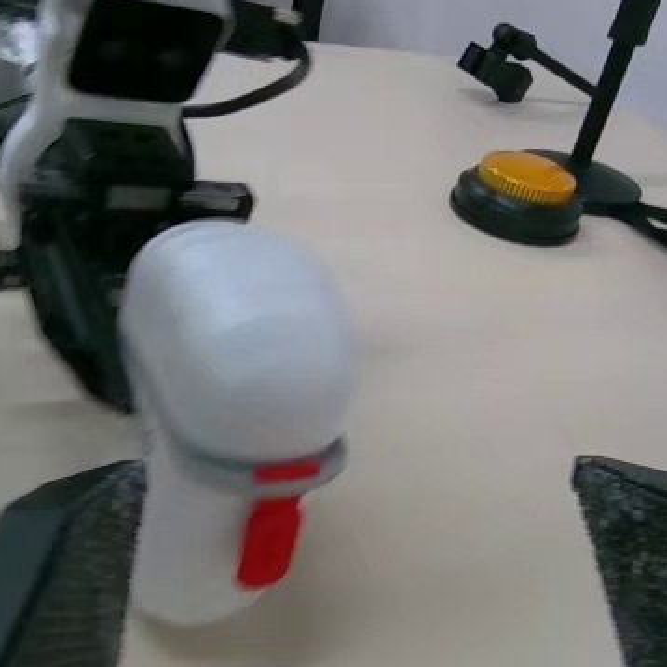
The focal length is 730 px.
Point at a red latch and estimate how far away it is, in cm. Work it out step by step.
Position in the image: (274, 543)
Opposite edges: (242, 538), (295, 546)
Size in pixels = sqrt((295 - 242)**2 + (546 - 538)**2) = 54 px
Physical size ~ 1.3 cm
Distance from the camera = focal length * physical size / size in pixels = 730 * 1.3 / 54 = 17.6 cm
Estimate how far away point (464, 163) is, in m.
0.54
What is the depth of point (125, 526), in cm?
9.4
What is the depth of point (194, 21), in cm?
19.4
